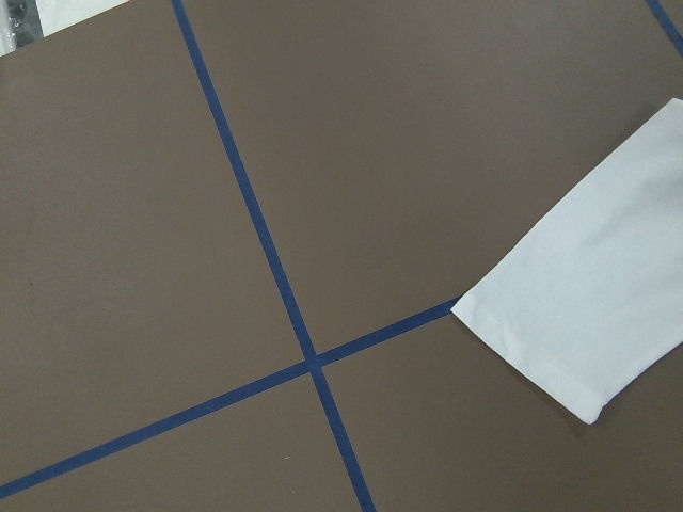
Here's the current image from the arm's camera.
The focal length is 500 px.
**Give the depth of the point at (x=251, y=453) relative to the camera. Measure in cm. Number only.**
39.1

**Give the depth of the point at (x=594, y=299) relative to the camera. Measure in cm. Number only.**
39.2

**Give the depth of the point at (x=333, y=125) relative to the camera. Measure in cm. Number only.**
44.4

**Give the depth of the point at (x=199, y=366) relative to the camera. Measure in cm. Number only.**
40.9

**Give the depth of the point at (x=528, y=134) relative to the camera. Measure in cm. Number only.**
42.7

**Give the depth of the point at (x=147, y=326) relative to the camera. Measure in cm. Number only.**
42.0

